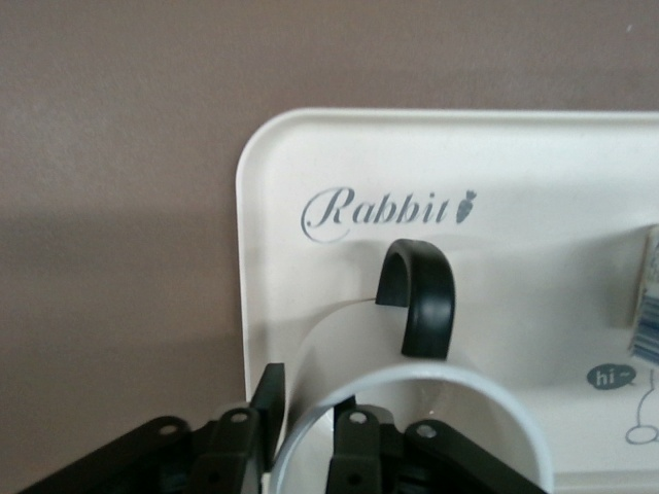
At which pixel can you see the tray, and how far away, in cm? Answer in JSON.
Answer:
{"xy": [267, 207], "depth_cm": 19.4}

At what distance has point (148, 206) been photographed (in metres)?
0.20

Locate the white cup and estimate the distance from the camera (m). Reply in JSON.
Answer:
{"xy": [340, 344], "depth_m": 0.164}

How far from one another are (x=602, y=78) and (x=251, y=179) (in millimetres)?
177

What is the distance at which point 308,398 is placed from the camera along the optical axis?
0.14 meters

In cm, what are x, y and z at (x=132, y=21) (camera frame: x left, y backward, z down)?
(9.1, -17.9, -10.4)

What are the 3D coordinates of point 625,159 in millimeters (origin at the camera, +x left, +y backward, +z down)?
(-146, -198, -46)

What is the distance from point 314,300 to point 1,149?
166mm

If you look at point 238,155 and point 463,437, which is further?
point 238,155

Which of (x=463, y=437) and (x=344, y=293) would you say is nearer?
(x=463, y=437)

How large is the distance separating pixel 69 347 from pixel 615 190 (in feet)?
0.96

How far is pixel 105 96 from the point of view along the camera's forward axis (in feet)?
0.61

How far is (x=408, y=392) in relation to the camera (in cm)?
21.7

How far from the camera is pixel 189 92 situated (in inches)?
7.32

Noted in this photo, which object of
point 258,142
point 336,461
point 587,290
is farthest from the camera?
point 587,290

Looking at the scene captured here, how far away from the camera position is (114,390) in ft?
0.70

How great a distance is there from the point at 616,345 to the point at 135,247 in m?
0.26

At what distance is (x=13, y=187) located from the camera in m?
0.19

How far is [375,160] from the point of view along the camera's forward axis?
0.19 m
